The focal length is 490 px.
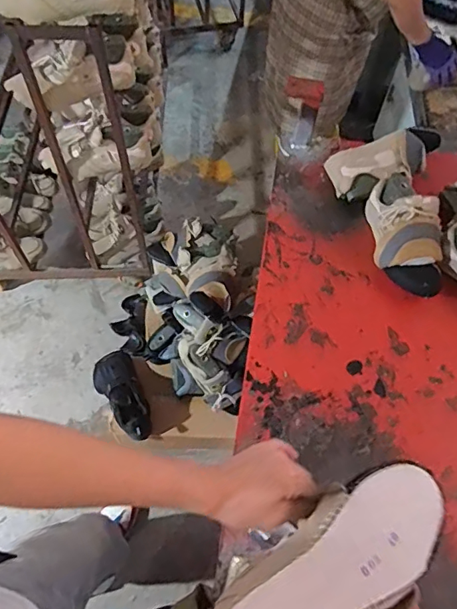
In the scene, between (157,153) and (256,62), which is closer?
(157,153)

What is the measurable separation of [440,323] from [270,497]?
1.965ft

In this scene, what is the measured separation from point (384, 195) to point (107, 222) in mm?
994

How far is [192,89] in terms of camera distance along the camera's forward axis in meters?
2.390

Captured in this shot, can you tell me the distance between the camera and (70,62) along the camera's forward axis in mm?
1099

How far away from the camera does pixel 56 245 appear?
1.906 metres

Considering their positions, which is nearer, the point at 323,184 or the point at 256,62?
the point at 323,184

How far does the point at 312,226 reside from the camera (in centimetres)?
106.3

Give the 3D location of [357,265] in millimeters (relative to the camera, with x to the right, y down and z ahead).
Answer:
(264, -82, 1008)

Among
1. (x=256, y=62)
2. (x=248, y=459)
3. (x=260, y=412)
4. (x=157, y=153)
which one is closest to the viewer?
(x=248, y=459)

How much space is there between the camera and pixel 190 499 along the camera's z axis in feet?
1.568

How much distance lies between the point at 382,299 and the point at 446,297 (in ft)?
0.413

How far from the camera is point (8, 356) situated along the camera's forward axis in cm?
170.5

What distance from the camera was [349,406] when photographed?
2.806 feet

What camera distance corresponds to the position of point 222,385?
4.242 ft

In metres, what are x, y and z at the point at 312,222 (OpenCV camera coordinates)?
(0.184, -0.180, 1.069)

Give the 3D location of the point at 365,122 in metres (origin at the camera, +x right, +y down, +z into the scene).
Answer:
(0.625, -0.837, 2.229)

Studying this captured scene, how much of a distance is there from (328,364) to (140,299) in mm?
1013

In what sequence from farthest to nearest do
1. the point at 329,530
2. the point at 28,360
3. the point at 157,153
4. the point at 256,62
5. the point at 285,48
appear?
1. the point at 256,62
2. the point at 157,153
3. the point at 28,360
4. the point at 285,48
5. the point at 329,530

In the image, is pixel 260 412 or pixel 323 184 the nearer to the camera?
pixel 260 412

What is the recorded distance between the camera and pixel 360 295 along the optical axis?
97.4 centimetres

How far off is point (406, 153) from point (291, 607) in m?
0.918

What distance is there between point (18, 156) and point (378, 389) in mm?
1576
